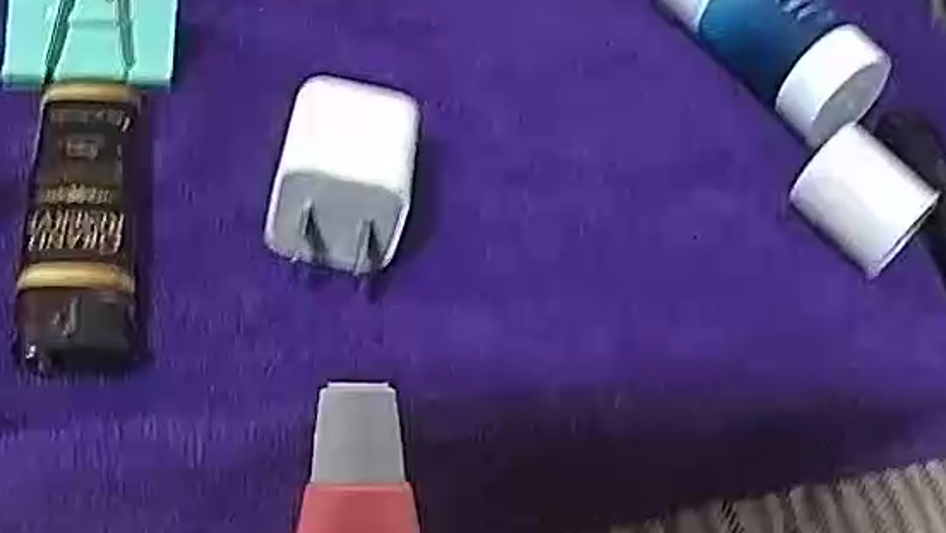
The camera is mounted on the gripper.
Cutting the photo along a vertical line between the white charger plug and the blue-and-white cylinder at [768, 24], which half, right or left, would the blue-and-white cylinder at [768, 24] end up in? right
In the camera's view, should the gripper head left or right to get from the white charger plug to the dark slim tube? left
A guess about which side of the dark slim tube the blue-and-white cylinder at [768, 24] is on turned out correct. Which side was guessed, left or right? right
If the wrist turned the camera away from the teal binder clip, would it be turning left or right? right
